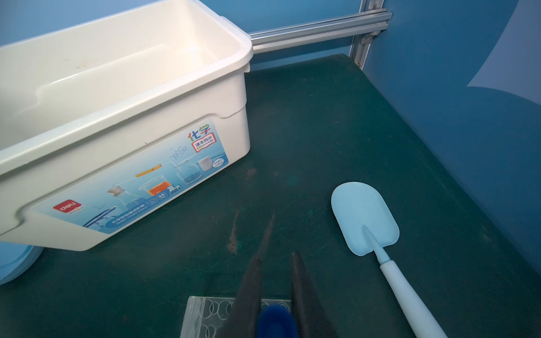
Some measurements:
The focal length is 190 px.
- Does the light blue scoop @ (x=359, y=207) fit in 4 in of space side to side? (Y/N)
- Y
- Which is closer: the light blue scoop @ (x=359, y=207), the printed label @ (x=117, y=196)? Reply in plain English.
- Between the light blue scoop @ (x=359, y=207) and the printed label @ (x=117, y=196), the one more in the foreground is the printed label.
